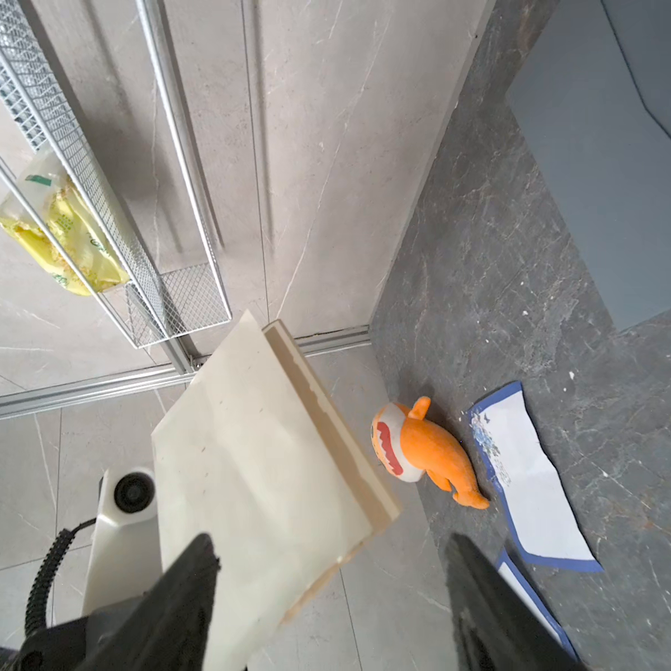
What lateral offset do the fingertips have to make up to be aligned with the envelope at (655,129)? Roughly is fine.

right by 8 in

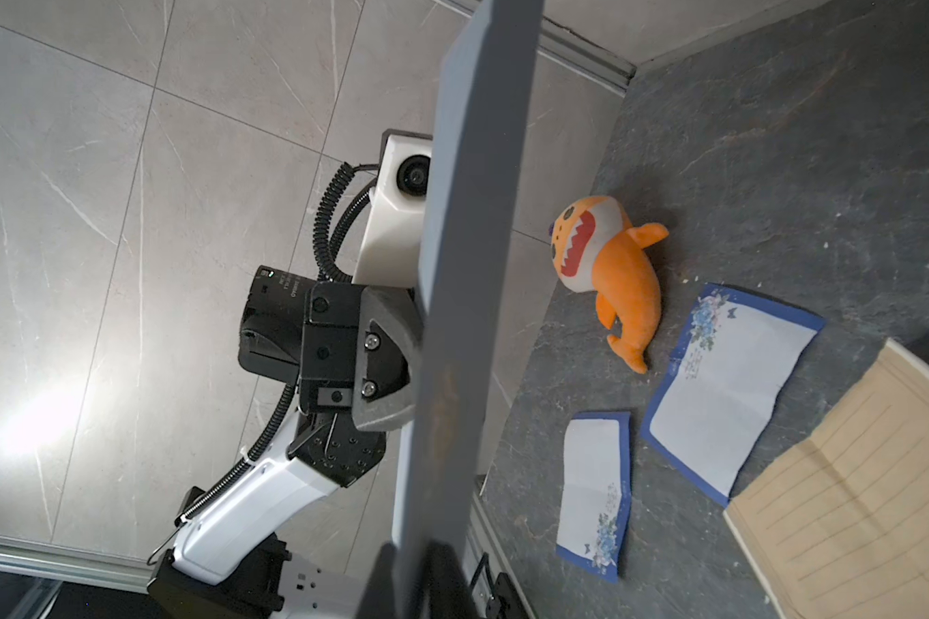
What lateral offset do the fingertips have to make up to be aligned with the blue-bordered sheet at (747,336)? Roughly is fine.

right by 12 in

